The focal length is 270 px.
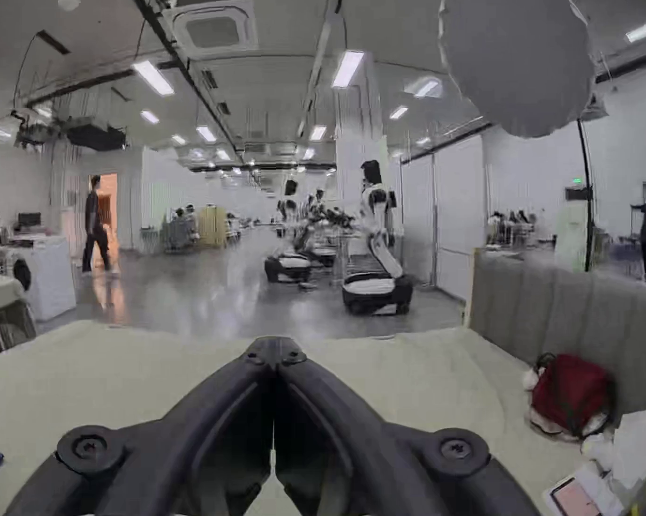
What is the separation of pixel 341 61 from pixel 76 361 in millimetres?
4618

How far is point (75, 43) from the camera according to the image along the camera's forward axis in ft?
8.734

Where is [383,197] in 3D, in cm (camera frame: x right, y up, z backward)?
(59.5, 56.8, -247.8)

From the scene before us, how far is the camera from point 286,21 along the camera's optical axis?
13.344 feet

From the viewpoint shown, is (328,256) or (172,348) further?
(328,256)

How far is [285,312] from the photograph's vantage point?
276.7 cm

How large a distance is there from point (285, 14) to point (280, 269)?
507.8 cm

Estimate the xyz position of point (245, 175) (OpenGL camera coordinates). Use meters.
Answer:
(-2.401, 2.593, -7.778)

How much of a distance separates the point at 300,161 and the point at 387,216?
6.350 meters

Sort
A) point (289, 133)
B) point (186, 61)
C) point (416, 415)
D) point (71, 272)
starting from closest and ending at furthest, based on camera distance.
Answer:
point (416, 415) < point (71, 272) < point (186, 61) < point (289, 133)

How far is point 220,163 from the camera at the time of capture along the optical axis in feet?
25.144

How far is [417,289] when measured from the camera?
11.494ft

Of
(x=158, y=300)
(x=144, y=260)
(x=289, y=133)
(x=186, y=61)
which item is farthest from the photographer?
(x=289, y=133)

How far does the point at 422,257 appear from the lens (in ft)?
12.280

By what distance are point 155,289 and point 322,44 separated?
5090 millimetres

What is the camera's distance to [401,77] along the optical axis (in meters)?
6.368

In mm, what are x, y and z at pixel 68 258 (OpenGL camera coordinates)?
(-2693, -101, -1952)

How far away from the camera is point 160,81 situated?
321.2 cm

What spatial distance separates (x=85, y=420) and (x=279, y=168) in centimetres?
854.4

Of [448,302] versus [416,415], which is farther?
[448,302]

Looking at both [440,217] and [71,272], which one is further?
[440,217]

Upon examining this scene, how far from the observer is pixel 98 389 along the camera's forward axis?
55.7cm

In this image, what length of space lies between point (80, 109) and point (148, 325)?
734.5 cm
